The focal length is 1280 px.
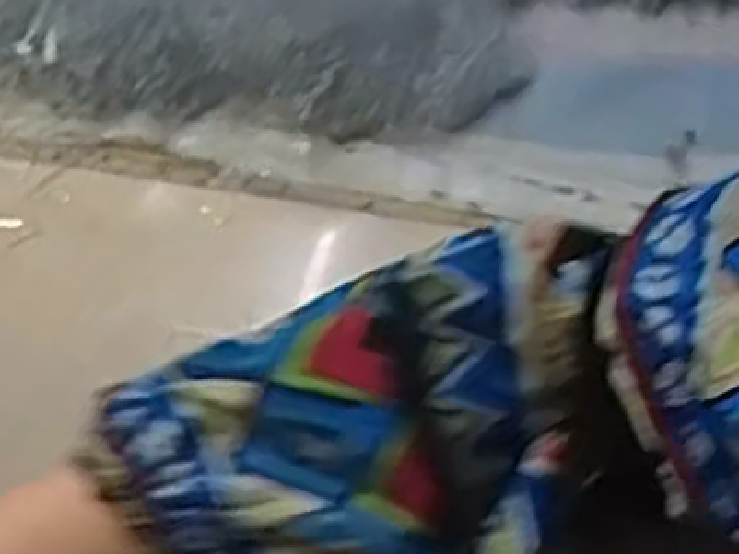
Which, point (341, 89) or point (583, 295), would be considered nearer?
point (583, 295)

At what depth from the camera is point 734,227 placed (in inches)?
12.56

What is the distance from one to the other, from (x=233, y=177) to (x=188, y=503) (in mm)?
231

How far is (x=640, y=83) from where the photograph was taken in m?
0.598

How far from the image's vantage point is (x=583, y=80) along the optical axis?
600mm

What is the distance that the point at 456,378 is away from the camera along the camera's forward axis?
1.101 ft

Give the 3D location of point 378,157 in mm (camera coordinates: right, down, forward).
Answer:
(4, -51, 551)

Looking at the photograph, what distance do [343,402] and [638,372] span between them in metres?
0.075

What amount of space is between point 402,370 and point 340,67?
0.836 ft

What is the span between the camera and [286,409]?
1.074 feet

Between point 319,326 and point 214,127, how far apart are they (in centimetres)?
25.7

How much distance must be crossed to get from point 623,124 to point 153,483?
0.313m

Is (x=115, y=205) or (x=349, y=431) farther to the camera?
(x=115, y=205)

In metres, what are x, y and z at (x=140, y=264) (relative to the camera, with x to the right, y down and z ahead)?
(-0.088, -0.005, 0.515)

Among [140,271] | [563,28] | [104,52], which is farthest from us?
[563,28]

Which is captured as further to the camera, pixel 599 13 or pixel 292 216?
pixel 599 13

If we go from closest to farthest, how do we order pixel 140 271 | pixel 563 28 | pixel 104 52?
pixel 140 271
pixel 104 52
pixel 563 28

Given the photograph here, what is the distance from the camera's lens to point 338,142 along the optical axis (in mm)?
557

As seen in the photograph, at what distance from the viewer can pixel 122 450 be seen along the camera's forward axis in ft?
1.131

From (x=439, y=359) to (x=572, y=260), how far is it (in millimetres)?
46

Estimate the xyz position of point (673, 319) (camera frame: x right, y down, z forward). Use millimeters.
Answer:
(76, 10, 314)

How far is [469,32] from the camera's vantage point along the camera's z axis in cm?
58.2

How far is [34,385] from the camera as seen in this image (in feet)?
1.569
